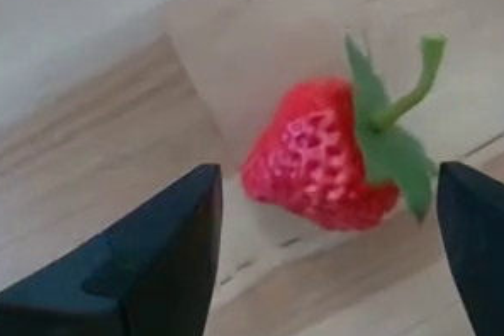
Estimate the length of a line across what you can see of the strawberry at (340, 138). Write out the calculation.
Physical span ~ 4.5 cm
Edges: (332, 230), (349, 37)
Span in the image = sqrt((349 - 332)**2 + (230 - 37)**2) = 194 px
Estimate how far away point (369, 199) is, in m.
0.113
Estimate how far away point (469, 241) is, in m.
0.090
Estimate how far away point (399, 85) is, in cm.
13.4
